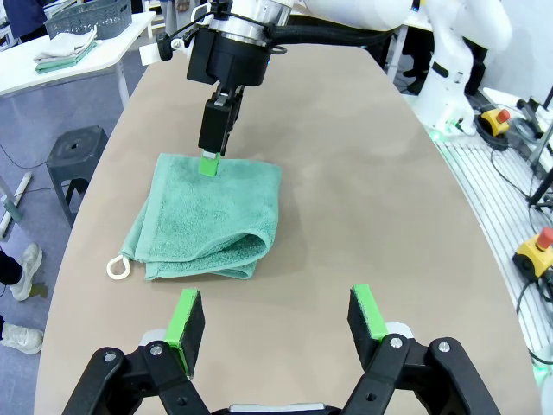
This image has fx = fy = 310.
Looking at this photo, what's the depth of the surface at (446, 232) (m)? 0.40 m
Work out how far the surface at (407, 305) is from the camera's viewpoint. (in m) 0.33 m
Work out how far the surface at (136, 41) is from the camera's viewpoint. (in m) 3.13 m
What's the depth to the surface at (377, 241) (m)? 0.39 m
